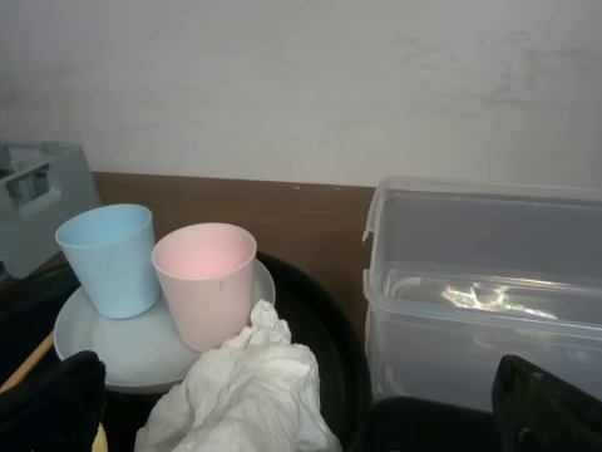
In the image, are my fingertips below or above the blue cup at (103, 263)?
below
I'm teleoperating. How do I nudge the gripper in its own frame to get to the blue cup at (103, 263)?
left 0.155 meters / down 0.091 meters / forward 0.209 meters
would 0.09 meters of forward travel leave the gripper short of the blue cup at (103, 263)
yes
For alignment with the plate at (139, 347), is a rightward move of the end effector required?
no
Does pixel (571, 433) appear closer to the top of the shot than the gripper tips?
no
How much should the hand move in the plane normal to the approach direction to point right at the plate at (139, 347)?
left 0.131 meters / down 0.161 meters
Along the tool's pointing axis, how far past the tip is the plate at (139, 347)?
0.191 meters
